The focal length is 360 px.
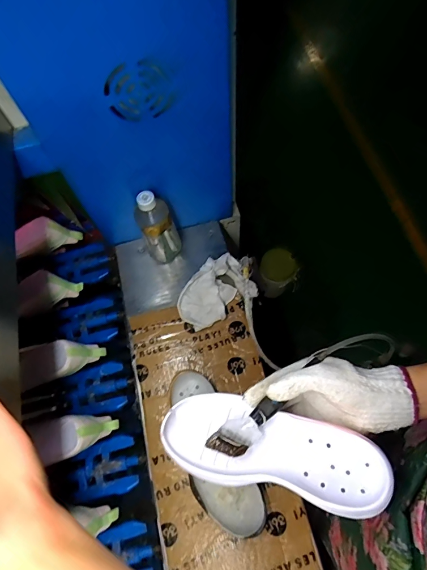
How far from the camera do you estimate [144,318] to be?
707mm

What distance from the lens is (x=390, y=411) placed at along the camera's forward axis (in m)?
0.354

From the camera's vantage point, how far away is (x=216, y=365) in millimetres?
669

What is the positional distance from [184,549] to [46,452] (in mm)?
266

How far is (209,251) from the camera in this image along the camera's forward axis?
0.761 m

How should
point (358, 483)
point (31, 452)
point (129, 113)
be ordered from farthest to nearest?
point (129, 113) → point (358, 483) → point (31, 452)

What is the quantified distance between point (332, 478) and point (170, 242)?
0.503m

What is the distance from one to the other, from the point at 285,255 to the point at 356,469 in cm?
46.9

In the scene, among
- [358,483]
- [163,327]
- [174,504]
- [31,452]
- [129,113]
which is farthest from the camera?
[163,327]

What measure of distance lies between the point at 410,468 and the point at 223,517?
30.1 cm

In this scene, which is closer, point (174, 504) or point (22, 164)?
point (22, 164)

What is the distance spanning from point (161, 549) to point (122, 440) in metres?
0.184

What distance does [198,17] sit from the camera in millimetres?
411

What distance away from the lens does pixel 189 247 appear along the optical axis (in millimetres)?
767

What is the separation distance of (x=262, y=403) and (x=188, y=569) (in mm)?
359

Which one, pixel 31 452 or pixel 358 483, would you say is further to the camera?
pixel 358 483

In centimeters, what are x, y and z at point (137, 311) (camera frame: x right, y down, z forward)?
(-15.5, 5.5, 73.1)

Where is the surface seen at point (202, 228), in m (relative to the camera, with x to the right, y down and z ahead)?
(-0.024, -0.123, 0.776)

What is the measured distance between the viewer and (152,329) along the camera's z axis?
698 mm

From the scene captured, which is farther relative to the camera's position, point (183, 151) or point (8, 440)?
point (183, 151)

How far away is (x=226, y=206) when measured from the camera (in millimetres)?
758

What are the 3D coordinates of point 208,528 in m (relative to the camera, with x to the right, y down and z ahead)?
(-0.008, 0.386, 0.569)

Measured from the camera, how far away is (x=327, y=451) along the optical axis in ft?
1.217
